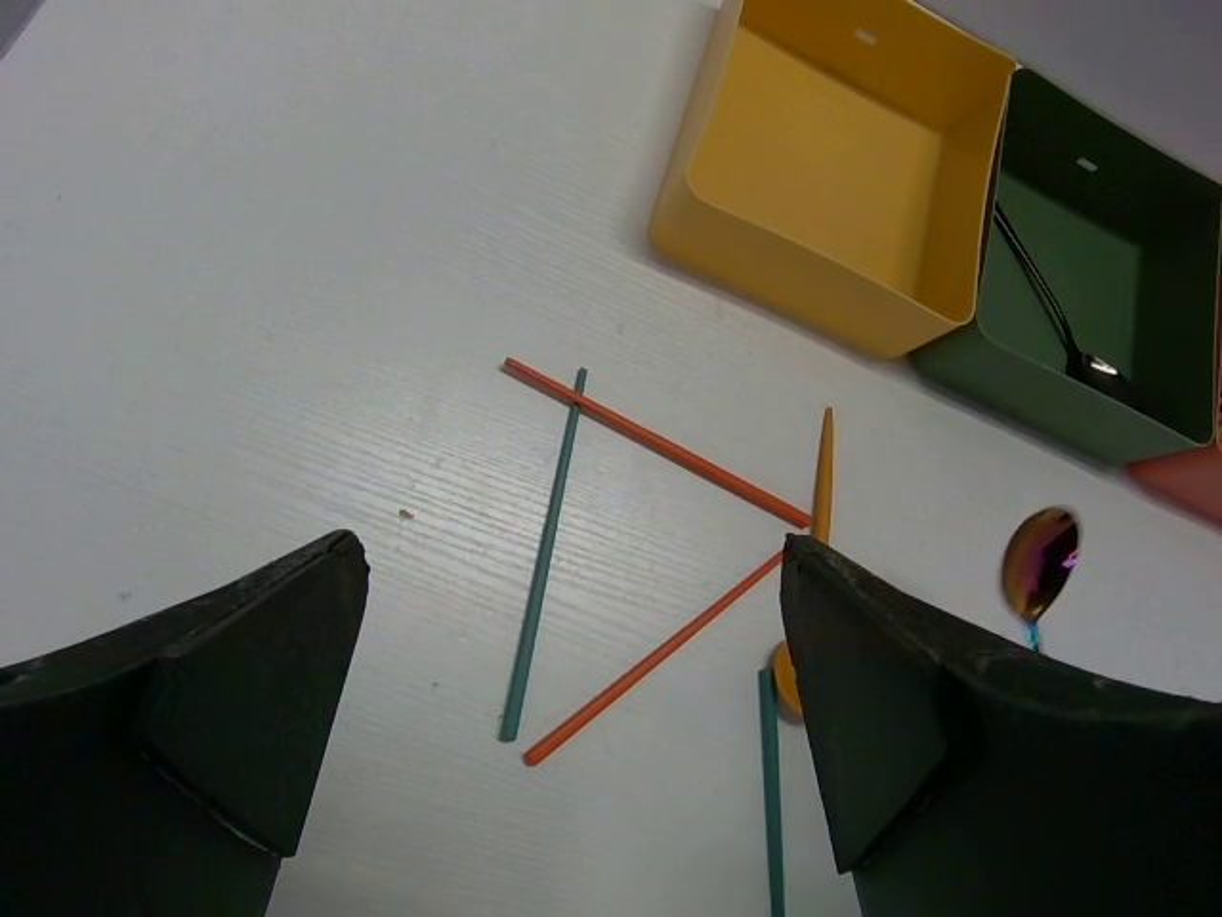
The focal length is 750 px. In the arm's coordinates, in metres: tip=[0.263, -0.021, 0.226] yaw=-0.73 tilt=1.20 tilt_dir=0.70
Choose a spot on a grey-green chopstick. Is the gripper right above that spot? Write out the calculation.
Grey-green chopstick: at (545, 554)
Going straight down, the gripper lands at: (431, 628)
Gap right in the image ≈ 0.052 m
Gap up in the image ≈ 0.036 m
Image right, in the arm's axes = (cos(yaw), sin(yaw)) = (cos(-0.73), sin(-0.73)) = (0.745, -0.667)
Image up, in the arm's axes = (-sin(yaw), cos(yaw)) = (0.667, 0.745)
Move = gap right × image right + gap up × image up = 0.052 × (0.745, -0.667) + 0.036 × (0.667, 0.745) = (0.063, -0.008) m
New position = tip + move = (0.263, -0.021) + (0.063, -0.008) = (0.326, -0.029) m
Distance to move = √(0.063² + (-0.008)²) = 0.064 m
Lined up (within 0.02 m)? 0.064 ≥ 0.02, so no
